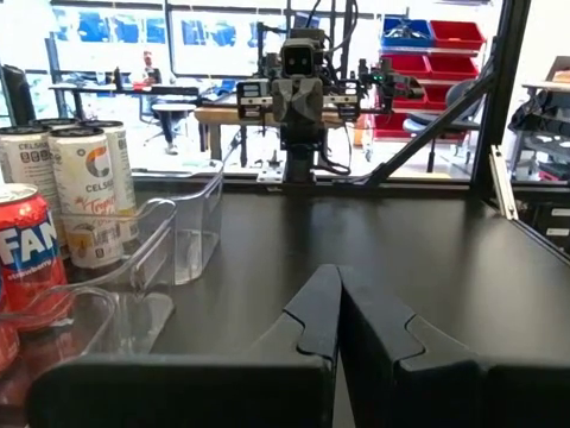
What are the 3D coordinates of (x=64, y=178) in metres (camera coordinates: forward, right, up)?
(0.452, -0.254, 0.040)

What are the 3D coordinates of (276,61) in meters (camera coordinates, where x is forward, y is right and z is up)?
(0.547, -0.012, 0.216)

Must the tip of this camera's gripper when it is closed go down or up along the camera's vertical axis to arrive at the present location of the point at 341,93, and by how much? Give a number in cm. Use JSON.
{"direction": "up", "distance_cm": 19.9}

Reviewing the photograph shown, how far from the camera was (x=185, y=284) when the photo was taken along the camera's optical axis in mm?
399

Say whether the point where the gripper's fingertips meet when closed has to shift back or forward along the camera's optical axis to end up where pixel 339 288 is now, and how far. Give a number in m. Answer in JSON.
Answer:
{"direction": "back", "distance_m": 0.022}

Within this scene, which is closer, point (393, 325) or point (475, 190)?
point (393, 325)

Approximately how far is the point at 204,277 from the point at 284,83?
0.922 feet

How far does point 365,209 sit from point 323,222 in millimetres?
84

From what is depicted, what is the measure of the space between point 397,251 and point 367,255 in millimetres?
40

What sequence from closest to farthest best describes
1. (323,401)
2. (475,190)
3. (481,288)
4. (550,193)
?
1. (323,401)
2. (481,288)
3. (475,190)
4. (550,193)

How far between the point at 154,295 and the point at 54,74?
3834 mm

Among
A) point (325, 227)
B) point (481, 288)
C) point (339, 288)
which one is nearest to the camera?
point (339, 288)

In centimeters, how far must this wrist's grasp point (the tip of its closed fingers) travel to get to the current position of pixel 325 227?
41.6

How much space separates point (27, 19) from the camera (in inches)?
129.87

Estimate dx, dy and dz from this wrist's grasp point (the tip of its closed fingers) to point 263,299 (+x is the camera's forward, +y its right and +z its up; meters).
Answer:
(0.270, -0.036, -0.063)

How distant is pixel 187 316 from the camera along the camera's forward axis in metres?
0.356

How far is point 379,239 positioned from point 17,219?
38.9 cm

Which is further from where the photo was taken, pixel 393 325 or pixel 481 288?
pixel 481 288

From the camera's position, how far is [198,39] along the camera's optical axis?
10.795ft

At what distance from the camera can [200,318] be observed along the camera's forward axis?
35.4 cm

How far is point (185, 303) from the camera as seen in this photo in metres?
0.372

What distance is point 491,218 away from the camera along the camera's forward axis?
0.567 m

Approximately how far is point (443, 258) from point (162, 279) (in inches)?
12.66

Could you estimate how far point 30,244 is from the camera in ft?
1.152

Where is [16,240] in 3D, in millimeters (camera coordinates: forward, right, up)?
(344, -235, -23)

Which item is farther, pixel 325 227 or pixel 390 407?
pixel 325 227

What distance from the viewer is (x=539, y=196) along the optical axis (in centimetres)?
78.1
